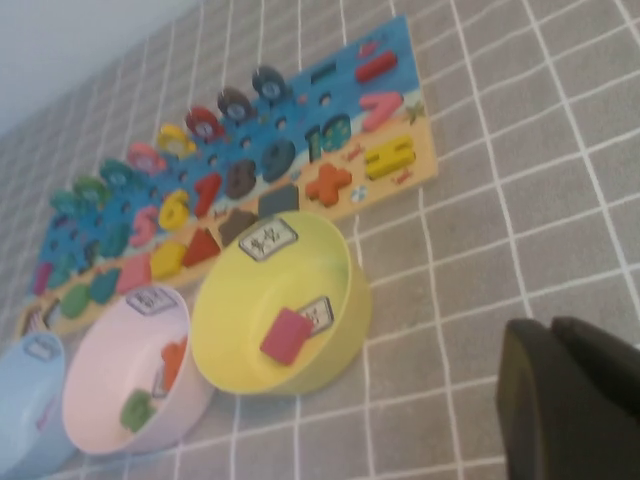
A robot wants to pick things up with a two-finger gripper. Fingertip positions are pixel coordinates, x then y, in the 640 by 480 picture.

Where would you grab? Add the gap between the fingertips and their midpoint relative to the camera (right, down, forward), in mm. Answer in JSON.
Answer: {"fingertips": [[266, 329], [321, 346]], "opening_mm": 51, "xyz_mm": [-13, 59, 390]}

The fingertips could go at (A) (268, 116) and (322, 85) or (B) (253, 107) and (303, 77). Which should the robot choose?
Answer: B

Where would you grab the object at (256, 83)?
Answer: [[250, 109], [306, 72]]

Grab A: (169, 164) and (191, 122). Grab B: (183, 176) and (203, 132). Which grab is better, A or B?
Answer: A

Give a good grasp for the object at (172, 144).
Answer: [[173, 164], [182, 123]]

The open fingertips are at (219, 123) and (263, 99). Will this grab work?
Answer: No

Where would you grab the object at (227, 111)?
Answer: [[220, 132], [261, 90]]

